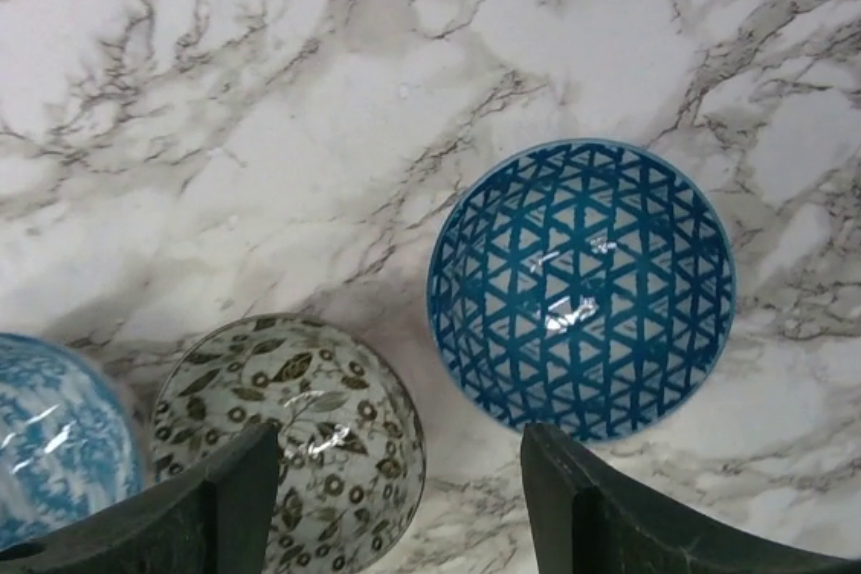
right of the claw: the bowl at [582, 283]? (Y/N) Y
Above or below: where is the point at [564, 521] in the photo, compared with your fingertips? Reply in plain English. The point at [564, 521] appears below the fingertips in the photo.
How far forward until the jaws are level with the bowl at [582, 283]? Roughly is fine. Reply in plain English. Around 12 centimeters to go.
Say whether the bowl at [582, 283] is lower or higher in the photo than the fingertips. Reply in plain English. The bowl at [582, 283] is higher in the photo.
